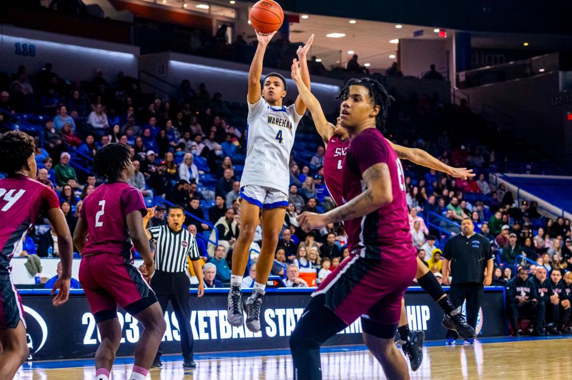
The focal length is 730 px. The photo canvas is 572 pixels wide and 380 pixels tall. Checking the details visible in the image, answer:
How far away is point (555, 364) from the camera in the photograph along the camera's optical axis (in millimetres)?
9953

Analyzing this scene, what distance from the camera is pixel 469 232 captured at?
1331 cm

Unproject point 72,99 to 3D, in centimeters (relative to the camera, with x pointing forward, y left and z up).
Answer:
(1836, 535, 228)

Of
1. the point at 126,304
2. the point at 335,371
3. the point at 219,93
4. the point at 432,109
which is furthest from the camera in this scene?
the point at 432,109

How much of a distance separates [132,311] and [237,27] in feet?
79.3

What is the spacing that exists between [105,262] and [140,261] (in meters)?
7.70

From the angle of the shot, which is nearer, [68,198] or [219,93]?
[68,198]

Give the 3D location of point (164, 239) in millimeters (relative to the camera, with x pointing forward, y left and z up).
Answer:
(10047, 1668, -688)

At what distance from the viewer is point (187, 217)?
1584 centimetres

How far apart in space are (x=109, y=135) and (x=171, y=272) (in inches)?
306

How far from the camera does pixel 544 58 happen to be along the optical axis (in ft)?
104

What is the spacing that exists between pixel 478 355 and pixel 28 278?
288 inches

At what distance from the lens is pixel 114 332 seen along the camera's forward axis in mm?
5898

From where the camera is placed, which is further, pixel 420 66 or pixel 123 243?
pixel 420 66

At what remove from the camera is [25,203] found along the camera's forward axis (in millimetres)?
5020

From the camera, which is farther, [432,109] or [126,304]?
[432,109]

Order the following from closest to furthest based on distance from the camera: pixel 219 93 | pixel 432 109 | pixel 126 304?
pixel 126 304 < pixel 219 93 < pixel 432 109

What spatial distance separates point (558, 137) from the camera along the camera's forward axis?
3120 centimetres

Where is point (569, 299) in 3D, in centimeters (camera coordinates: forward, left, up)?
(1697, -660, -255)

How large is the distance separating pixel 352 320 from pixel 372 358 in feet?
22.2

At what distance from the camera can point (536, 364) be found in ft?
32.8

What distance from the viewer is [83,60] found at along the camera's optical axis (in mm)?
22719

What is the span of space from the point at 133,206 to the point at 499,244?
1584 cm
